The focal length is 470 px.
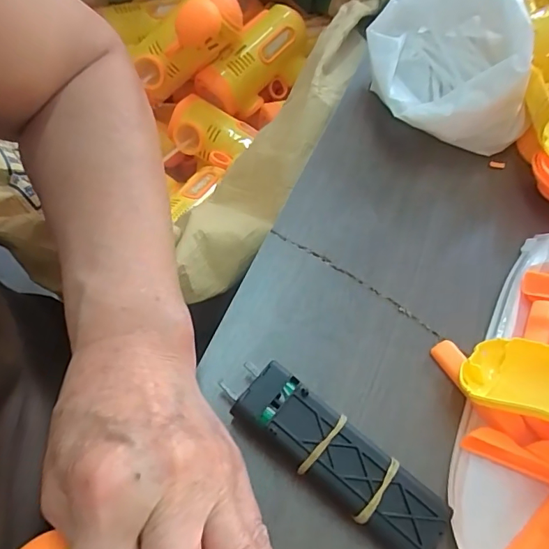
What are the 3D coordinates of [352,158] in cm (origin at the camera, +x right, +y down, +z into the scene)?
(5.6, -8.3, 33.8)

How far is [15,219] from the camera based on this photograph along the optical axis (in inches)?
12.98

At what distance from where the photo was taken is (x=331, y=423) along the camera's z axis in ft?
0.739

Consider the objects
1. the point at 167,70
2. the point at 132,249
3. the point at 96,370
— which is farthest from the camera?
the point at 167,70

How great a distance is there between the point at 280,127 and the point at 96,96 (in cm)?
16.9

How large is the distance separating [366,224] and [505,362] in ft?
0.380

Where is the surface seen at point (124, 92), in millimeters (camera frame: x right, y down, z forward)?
(-83, -101, 267)

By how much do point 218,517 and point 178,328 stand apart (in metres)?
0.087

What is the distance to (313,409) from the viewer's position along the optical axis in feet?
0.746

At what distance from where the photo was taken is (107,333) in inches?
8.15

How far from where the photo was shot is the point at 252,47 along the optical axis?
1.715 ft

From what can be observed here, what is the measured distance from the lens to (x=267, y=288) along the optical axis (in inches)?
11.15

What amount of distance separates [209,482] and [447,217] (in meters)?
0.237

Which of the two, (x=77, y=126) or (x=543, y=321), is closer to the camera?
(x=77, y=126)

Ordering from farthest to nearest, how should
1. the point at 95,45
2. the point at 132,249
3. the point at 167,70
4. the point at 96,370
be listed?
the point at 167,70
the point at 95,45
the point at 132,249
the point at 96,370

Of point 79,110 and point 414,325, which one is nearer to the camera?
point 79,110

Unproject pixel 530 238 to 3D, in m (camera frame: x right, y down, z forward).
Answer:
(0.169, -0.023, 0.309)

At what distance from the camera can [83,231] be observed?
23.0cm

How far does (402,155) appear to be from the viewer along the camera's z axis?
13.42 inches

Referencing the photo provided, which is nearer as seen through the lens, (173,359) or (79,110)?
(173,359)

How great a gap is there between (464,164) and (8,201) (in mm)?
334

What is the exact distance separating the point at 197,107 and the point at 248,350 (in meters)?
0.346

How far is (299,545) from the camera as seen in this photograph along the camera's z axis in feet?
0.711
